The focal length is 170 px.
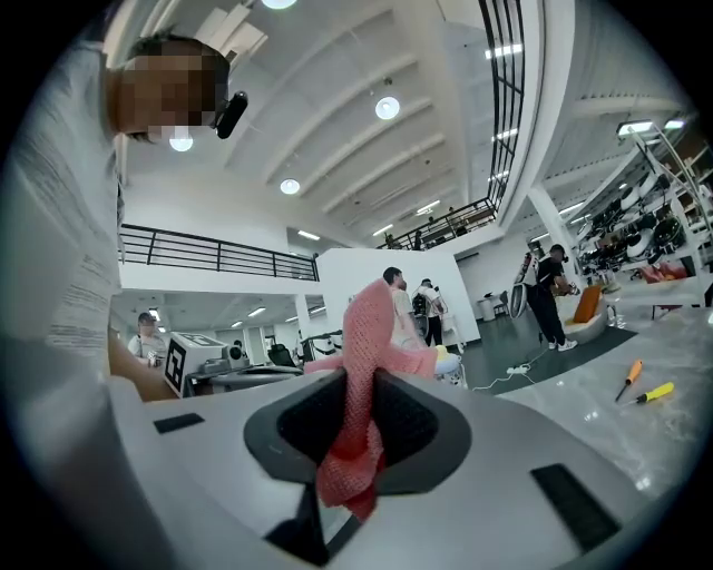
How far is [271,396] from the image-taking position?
0.198 ft

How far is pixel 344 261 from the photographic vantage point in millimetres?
4535

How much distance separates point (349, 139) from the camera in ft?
12.293

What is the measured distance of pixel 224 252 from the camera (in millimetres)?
3180

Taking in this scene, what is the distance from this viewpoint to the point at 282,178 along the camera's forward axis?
4.437 metres

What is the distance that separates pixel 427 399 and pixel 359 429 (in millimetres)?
61

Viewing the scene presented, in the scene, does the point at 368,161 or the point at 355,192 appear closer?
the point at 368,161

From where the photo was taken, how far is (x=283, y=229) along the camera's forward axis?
4.689 metres

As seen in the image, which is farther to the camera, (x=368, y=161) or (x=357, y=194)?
(x=357, y=194)

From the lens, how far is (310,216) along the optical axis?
220.41 inches

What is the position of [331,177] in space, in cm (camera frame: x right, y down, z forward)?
(-91.1, -349.4, 482.1)

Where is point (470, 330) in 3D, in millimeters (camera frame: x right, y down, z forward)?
(2241, 894, 2982)

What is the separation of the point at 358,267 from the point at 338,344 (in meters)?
1.961

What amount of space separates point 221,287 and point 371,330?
400.1cm

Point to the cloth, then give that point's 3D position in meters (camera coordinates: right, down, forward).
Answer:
(365,334), at (0.004, 0.030, 0.102)

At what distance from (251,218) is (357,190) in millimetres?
3454

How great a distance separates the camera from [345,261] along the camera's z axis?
4.511 m

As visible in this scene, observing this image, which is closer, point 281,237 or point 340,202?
point 281,237
